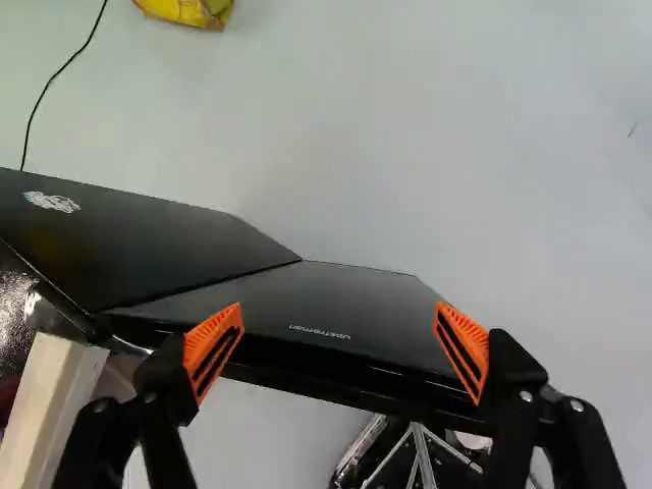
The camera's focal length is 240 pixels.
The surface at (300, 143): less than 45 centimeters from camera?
Nope

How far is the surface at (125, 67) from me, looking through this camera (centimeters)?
113.3 centimeters

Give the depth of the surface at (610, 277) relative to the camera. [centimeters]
86.8 centimeters

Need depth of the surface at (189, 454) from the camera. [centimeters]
114.5 centimeters

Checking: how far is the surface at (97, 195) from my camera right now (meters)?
0.506 meters

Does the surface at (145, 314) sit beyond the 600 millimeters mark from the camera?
Nope

